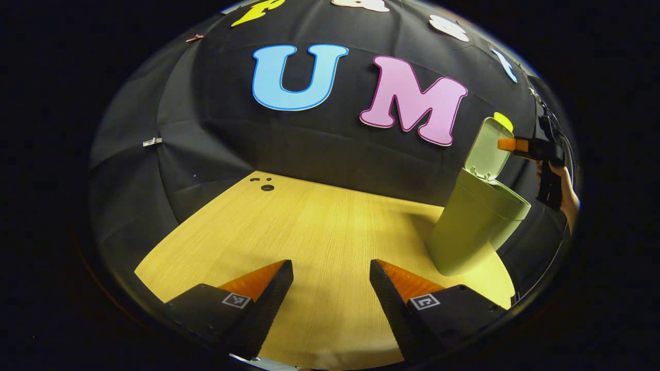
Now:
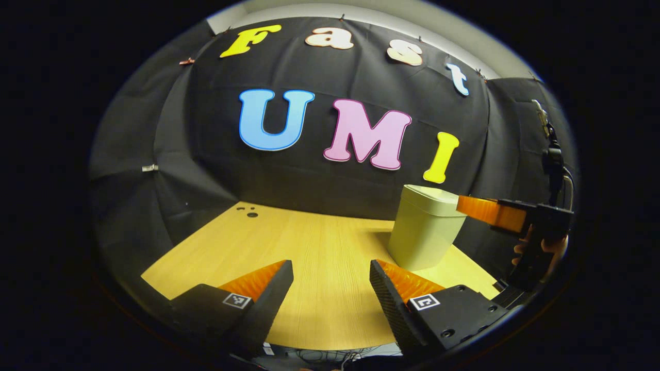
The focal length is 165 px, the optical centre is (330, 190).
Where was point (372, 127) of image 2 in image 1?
[422, 91]
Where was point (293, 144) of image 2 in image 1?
[321, 102]
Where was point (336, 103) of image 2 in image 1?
[377, 59]
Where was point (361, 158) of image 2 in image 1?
[407, 127]
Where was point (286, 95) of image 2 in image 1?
[312, 49]
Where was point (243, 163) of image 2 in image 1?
[259, 127]
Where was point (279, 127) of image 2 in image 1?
[302, 83]
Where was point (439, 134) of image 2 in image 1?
[495, 114]
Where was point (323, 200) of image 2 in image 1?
[354, 174]
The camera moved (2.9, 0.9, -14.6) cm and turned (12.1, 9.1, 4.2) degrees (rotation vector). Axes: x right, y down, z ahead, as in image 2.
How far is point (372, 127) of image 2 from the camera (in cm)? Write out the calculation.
Match in image 1: (422, 91)
Lens distortion: too large to triangulate
Depth: about 66.7 cm
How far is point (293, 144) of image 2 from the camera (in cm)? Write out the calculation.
Match in image 1: (321, 102)
Lens distortion: too large to triangulate
Depth: about 68.3 cm
